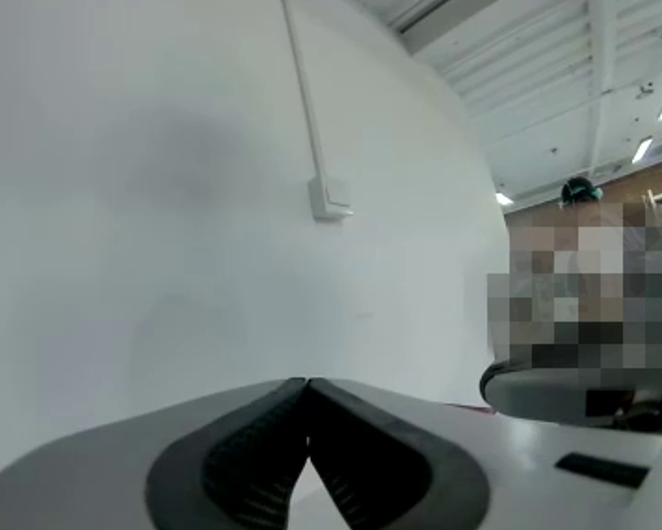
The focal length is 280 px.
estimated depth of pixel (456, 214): 123.1 centimetres.
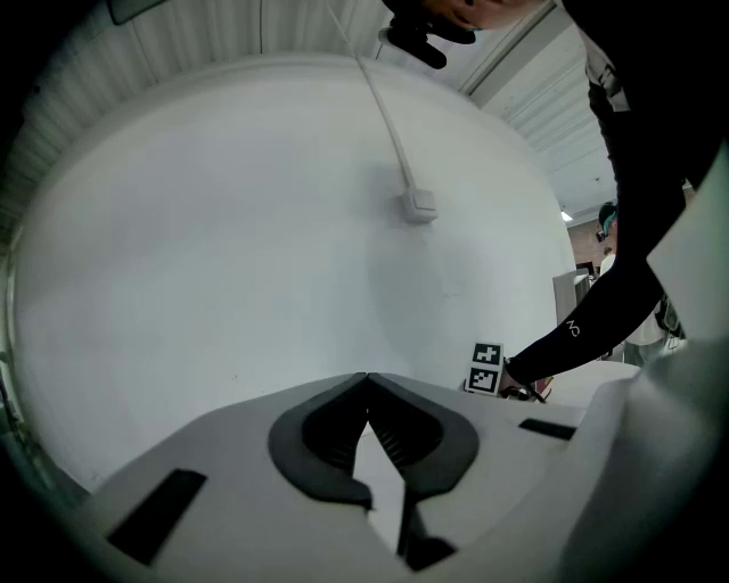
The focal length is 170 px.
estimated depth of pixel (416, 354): 41.8 centimetres.
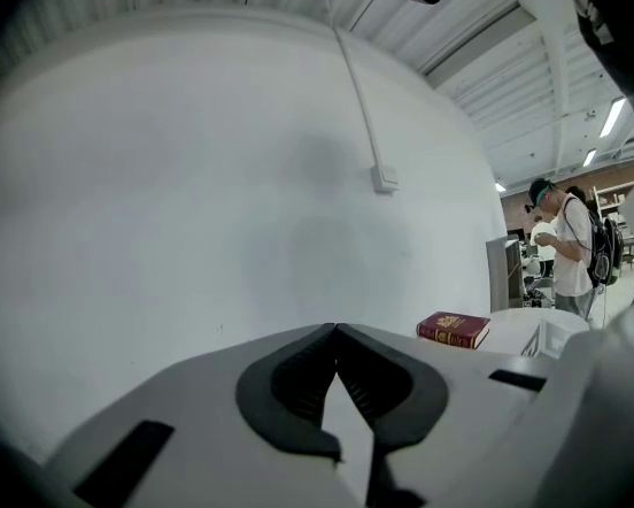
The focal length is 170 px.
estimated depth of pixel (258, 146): 39.2 centimetres.
